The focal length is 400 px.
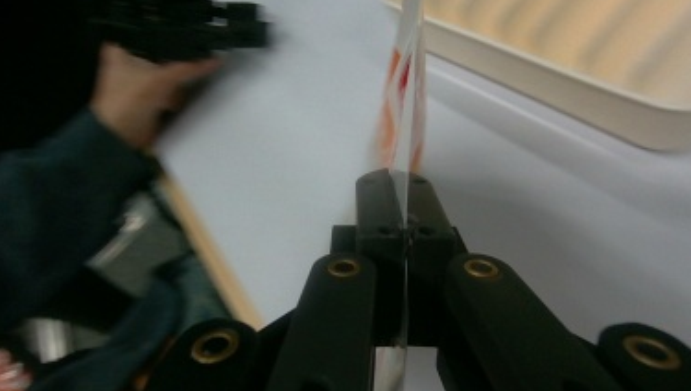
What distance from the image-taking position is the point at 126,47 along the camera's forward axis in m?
0.337

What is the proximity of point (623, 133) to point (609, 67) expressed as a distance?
37 mm

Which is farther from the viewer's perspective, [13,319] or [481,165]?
[13,319]

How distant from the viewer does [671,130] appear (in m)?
0.187

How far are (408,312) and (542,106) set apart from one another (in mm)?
222

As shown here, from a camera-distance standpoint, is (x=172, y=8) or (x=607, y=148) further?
(x=172, y=8)

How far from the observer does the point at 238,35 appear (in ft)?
1.234

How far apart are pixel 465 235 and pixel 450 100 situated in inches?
4.04

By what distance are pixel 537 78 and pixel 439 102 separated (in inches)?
2.97

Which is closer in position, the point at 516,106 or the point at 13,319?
the point at 516,106

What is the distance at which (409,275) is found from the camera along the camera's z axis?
0.266 feet

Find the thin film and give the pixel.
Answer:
[406,85]

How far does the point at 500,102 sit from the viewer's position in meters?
0.268

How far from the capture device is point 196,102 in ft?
1.368

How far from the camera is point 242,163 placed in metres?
0.346

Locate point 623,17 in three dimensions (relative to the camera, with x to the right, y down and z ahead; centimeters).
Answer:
(15.0, -9.6, 21.0)

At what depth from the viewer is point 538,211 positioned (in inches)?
8.95

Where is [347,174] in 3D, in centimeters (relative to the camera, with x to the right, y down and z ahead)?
(0.1, -1.6, 29.4)
